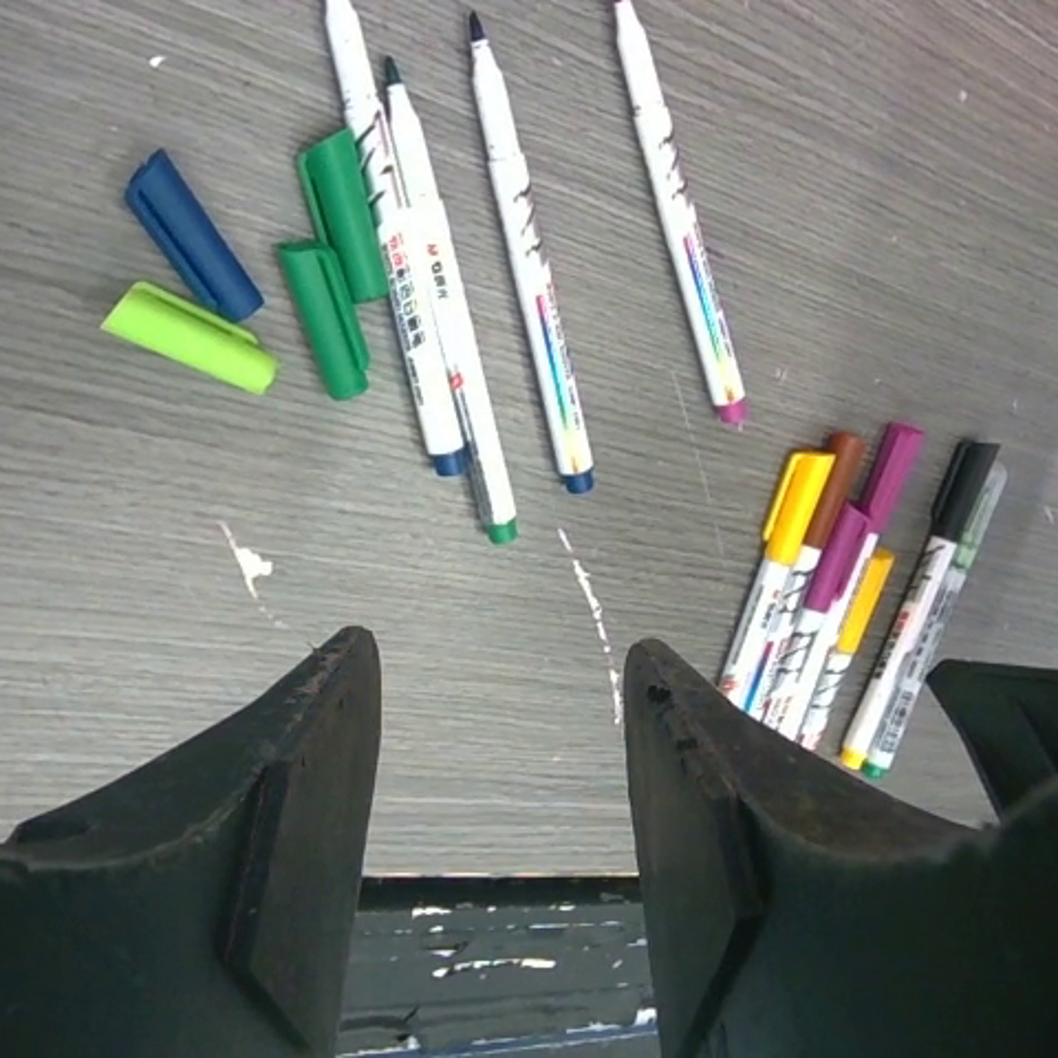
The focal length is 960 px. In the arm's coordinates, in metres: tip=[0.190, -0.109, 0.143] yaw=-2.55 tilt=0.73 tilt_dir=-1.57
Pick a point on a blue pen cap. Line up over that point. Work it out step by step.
Blue pen cap: at (166, 208)
Going straight down, the gripper lands at: (291, 480)
Offset right in the picture ~ -0.029 m
Offset up in the picture ~ 0.070 m
Picture right, in the arm's axes = (cos(yaw), sin(yaw)) = (cos(-2.55), sin(-2.55)) = (-0.830, -0.558)
Picture up, in the arm's axes = (-sin(yaw), cos(yaw)) = (0.558, -0.830)
Move = offset right * picture right + offset up * picture up = -0.029 * (-0.830, -0.558) + 0.070 * (0.558, -0.830) = (0.063, -0.042) m
Goal = tip + move = (0.190, -0.109) + (0.063, -0.042) = (0.253, -0.151) m
Length of the move = sqrt(0.063**2 + (-0.042)**2) = 0.076 m
Lined up already (within 0.02 m)? 0.076 >= 0.02, so no
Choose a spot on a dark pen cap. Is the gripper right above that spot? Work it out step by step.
Dark pen cap: at (970, 461)
Going straight down, the gripper lands at: (291, 480)
Offset right in the picture ~ 0.256 m
Offset up in the picture ~ -0.017 m
Picture right, in the arm's axes = (cos(yaw), sin(yaw)) = (cos(-2.55), sin(-2.55)) = (-0.830, -0.558)
Picture up, in the arm's axes = (-sin(yaw), cos(yaw)) = (0.558, -0.830)
Move = offset right * picture right + offset up * picture up = 0.256 * (-0.830, -0.558) + (-0.017) * (0.558, -0.830) = (-0.222, -0.129) m
Goal = tip + move = (0.190, -0.109) + (-0.222, -0.129) = (-0.032, -0.238) m
Length of the move = sqrt((-0.222)**2 + (-0.129)**2) = 0.257 m
Lined up (within 0.02 m)? 0.257 >= 0.02, so no
